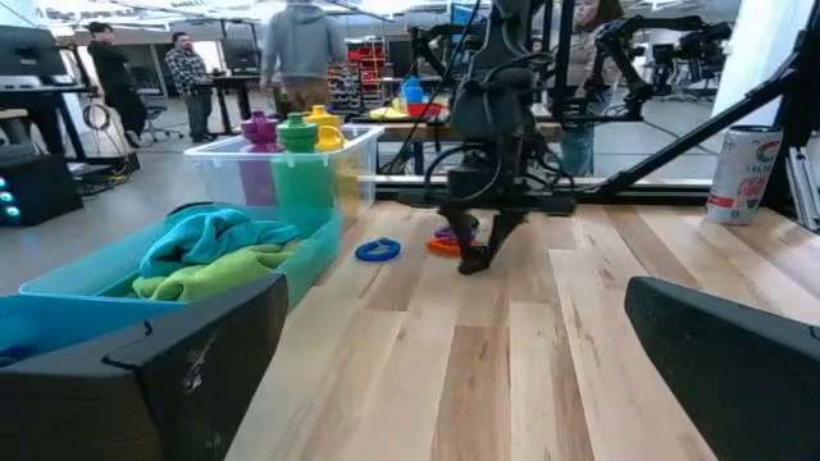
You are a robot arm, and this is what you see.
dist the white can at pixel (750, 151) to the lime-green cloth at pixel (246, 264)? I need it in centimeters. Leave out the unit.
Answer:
71.8
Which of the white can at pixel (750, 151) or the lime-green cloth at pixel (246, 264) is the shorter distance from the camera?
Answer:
lime-green cloth
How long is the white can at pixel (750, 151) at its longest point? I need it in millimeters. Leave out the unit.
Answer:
151
